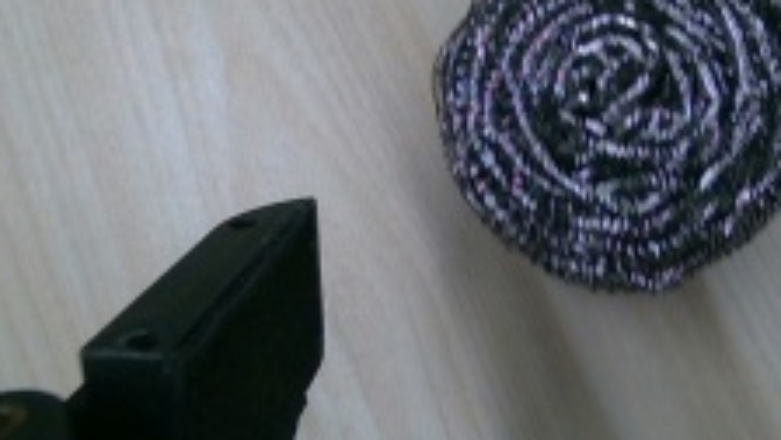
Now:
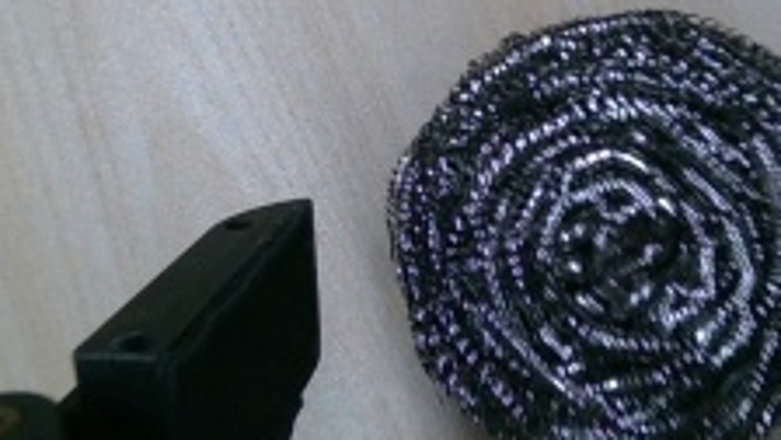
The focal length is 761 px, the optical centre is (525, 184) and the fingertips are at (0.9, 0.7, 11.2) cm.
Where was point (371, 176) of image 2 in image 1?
[410, 88]
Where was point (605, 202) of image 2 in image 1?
[605, 53]
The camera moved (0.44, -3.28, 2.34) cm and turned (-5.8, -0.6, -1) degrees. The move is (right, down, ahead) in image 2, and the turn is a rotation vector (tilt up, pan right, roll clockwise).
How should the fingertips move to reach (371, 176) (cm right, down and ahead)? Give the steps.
Match in image 1: (410, 88)
Lens distortion: small
Corrected for the turn = (410, 88) rotated by (5.8, 0.6, 1) degrees = (419, 7)
Disparity in y = 7 − 176 = -169 px
Pixels from centre = 7 − 184 = -177 px
Depth = (focal length × move down − pixels from centre × move ahead) ÷ disparity = (761 × (-3.28) − (-177) × 2.34) ÷ (-169) = (-2496.08 − (-414.18)) ÷ (-169) = -2081.9 ÷ (-169) = 12.3 cm
Right of the camera = (x − centre x) × depth ÷ focal length = (371 − 525) × 12.3 ÷ 761 = -2.5 cm
Down from the camera = (y − centre y) × depth ÷ focal length = (176 − 184) × 12.3 ÷ 761 = -0.1 cm
Offset = (right, down, depth) − fingertips = (-2.5, -0.1, 12.3) − (0.9, 0.7, 11.2) = (-3.4, -0.8, 1.1) cm
Between the fingers? maybe
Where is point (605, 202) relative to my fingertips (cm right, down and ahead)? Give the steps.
Match in image 1: (605, 53)
Lens distortion: small
Corrected for the turn = (605, 53) rotated by (5.8, 0.6, 1) degrees = (618, -27)
Disparity in y = -27 − 202 = -229 px
Pixels from centre = -27 − 184 = -211 px
Depth = (focal length × move down − pixels from centre × move ahead) ÷ disparity = (761 × (-3.28) − (-211) × 2.34) ÷ (-229) = (-2496.08 − (-493.74)) ÷ (-229) = -2002.34 ÷ (-229) = 8.7 cm
Right of the camera = (x − centre x) × depth ÷ focal length = (605 − 525) × 8.7 ÷ 761 = 0.9 cm
Down from the camera = (y − centre y) × depth ÷ focal length = (202 − 184) × 8.7 ÷ 761 = 0.2 cm
Offset = (right, down, depth) − fingertips = (0.9, 0.2, 8.7) − (0.9, 0.7, 11.2) = (0.0, -0.5, -2.5) cm
Between the fingers? maybe
